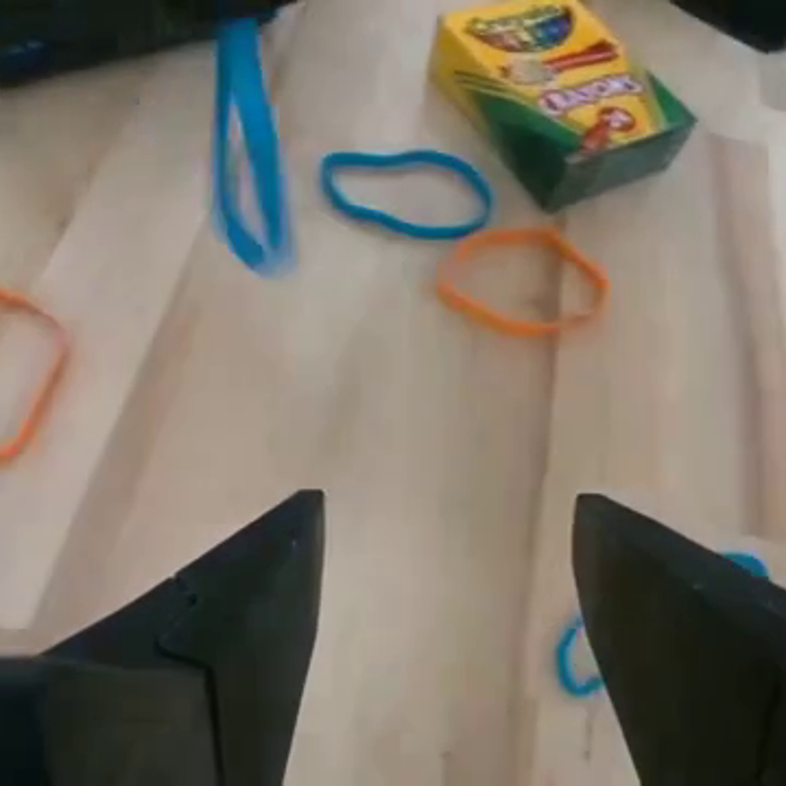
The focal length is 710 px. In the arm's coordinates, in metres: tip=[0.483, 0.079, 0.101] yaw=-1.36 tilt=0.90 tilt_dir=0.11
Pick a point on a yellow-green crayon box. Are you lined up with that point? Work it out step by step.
Yellow-green crayon box: pixel (584, 121)
Where the gripper would land, going straight down: (385, 652)
Gap right in the picture ≈ 0.074 m
Gap up in the picture ≈ 0.201 m
Picture right, in the arm's axes = (cos(yaw), sin(yaw)) = (cos(-1.36), sin(-1.36)) = (0.209, -0.978)
Picture up, in the arm's axes = (-sin(yaw), cos(yaw)) = (0.978, 0.209)
Move = gap right × picture right + gap up × picture up = 0.074 × (0.209, -0.978) + 0.201 × (0.978, 0.209) = (0.212, -0.030) m
Target = tip + move = (0.483, 0.079) + (0.212, -0.030) = (0.695, 0.049) m
Length of the move = √(0.212² + (-0.030)²) = 0.214 m
Lined up (within 0.02 m)? 0.214 ≥ 0.02, so no
